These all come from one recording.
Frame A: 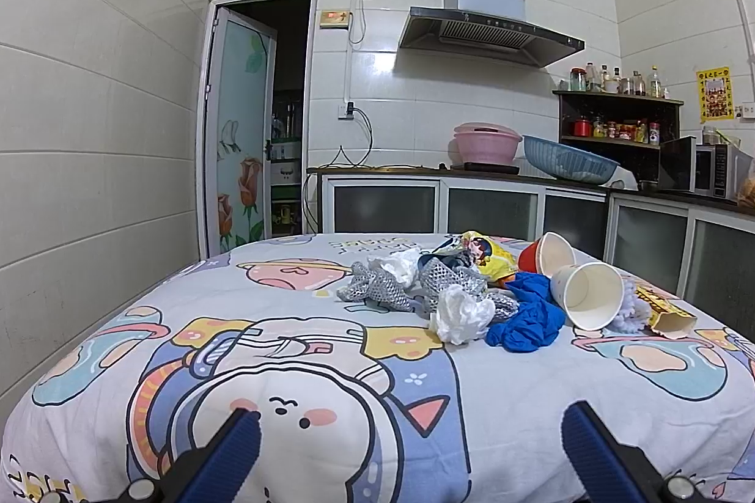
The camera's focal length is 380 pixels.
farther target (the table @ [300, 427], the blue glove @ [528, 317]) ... the blue glove
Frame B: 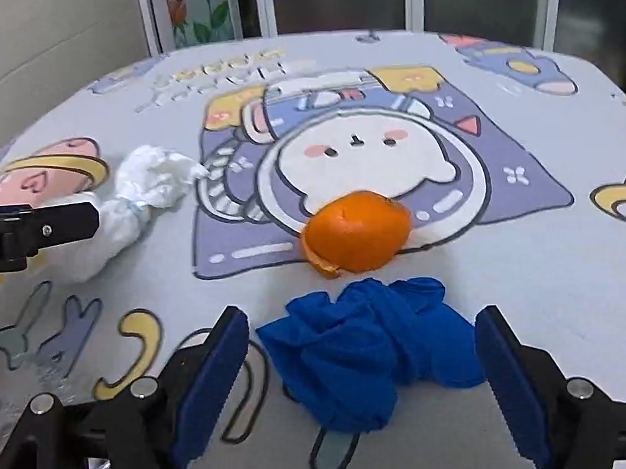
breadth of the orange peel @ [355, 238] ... 2.3 inches
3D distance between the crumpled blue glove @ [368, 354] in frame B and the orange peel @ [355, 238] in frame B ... 2.8 inches
